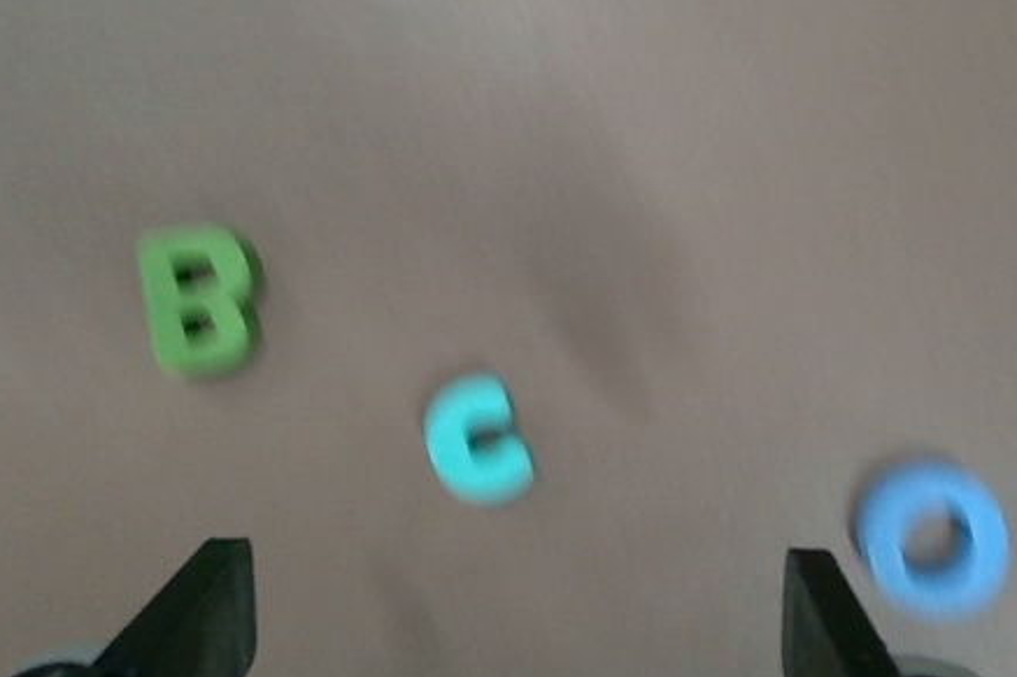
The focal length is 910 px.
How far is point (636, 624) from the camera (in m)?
0.216
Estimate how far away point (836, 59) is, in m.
0.209
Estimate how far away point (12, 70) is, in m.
0.210
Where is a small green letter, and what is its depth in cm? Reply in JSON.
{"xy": [201, 273], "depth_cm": 21.0}
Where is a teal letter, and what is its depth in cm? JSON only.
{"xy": [480, 459], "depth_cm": 20.6}
